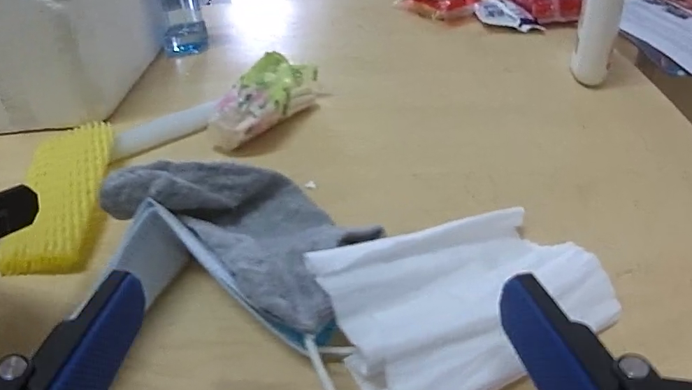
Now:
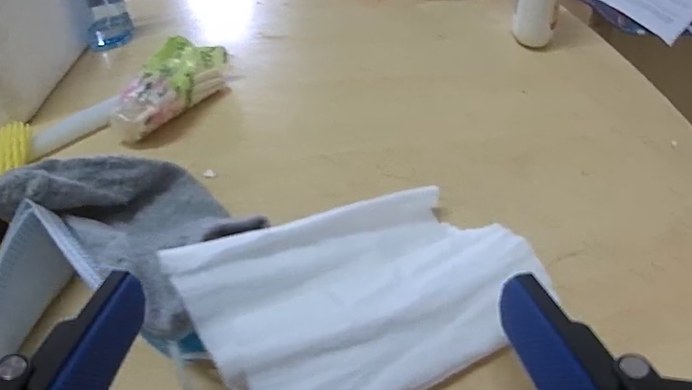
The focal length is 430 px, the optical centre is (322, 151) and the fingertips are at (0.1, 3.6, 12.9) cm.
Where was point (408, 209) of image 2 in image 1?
[501, 226]
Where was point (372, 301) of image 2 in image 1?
[484, 301]
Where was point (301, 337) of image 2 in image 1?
[432, 330]
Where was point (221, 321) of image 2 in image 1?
[364, 316]
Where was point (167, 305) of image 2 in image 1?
[305, 303]
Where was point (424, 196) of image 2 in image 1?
[513, 215]
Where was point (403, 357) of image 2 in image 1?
[507, 349]
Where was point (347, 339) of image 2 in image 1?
[468, 332]
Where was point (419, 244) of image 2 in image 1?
[512, 257]
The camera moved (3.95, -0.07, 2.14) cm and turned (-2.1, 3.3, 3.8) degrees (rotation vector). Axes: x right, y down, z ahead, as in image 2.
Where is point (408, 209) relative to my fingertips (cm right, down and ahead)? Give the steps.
In image 1: (501, 226)
Lens distortion: too large to triangulate
Depth by eye ≈ 16.9 cm
Right of the camera = (x - centre x) × depth / focal length = (408 - 322) × 16.9 / 430 = 3.4 cm
Down from the camera = (y - centre y) × depth / focal length = (209 - 151) × 16.9 / 430 = 2.3 cm
From the fingertips = (right, down, depth) - fingertips = (3.4, 2.3, 16.9) - (0.1, 3.6, 12.9) = (3.3, -1.3, 4.0) cm
Would the fingertips close on that exact spot? no
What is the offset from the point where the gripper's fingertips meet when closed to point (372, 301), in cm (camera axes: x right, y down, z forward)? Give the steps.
In image 1: (484, 301)
Lens distortion: too large to triangulate
Depth by eye ≈ 12.9 cm
Right of the camera ≈ 1.6 cm
Down from the camera ≈ 4.7 cm
From the fingertips = (right, down, depth) - fingertips = (1.6, 4.7, 12.9) - (0.1, 3.6, 12.9) = (1.5, 1.1, 0.0) cm
Would the fingertips close on that exact spot? maybe
